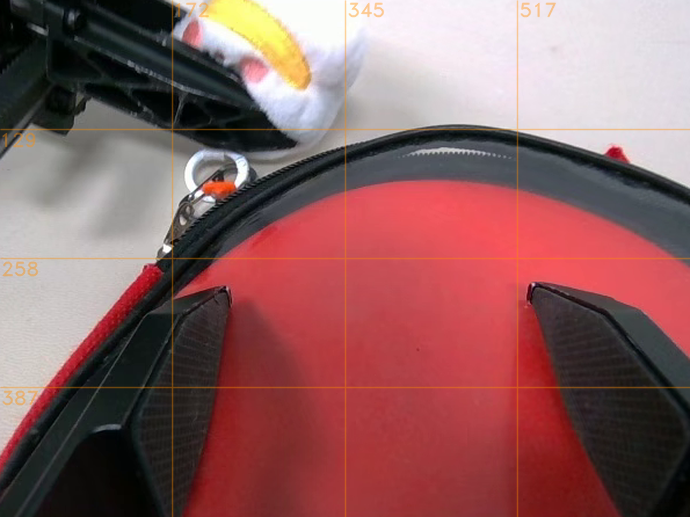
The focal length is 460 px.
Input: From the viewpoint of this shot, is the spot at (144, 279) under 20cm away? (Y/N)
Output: Y
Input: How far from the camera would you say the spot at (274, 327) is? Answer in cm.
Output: 10.2cm
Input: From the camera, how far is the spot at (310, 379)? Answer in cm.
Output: 9.6cm
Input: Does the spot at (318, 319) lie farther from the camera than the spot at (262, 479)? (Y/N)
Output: Y
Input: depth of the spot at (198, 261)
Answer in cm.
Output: 10.8cm
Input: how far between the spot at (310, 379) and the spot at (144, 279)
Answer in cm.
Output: 4.3cm
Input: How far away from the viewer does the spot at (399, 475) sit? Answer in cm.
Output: 8.6cm
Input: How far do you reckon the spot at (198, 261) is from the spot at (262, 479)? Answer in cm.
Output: 5.1cm
